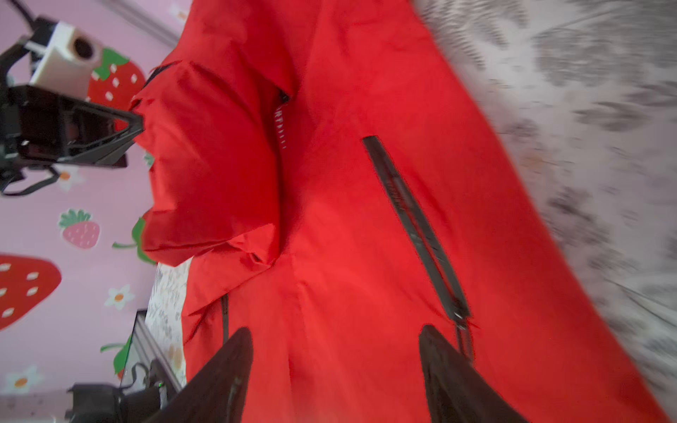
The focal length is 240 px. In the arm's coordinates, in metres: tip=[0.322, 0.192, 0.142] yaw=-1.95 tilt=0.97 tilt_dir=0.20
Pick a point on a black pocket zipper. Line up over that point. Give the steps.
Black pocket zipper: at (413, 222)
Spot straight below the gripper: (428, 318)
Gap right in the image ≈ -0.001 m
Gap up in the image ≈ 0.067 m
Image right, in the arm's axes = (cos(yaw), sin(yaw)) = (cos(-1.95), sin(-1.95)) = (-0.370, -0.929)
Image up, in the arm's axes = (-sin(yaw), cos(yaw)) = (0.929, -0.370)
Move = gap right × image right + gap up × image up = -0.001 × (-0.370, -0.929) + 0.067 × (0.929, -0.370) = (0.063, -0.024) m
Target = tip + move = (0.322, 0.192) + (0.063, -0.024) = (0.385, 0.168) m
Distance to move = √(0.063² + (-0.024)²) = 0.067 m
Already lined up (within 0.02 m)? 0.067 ≥ 0.02, so no
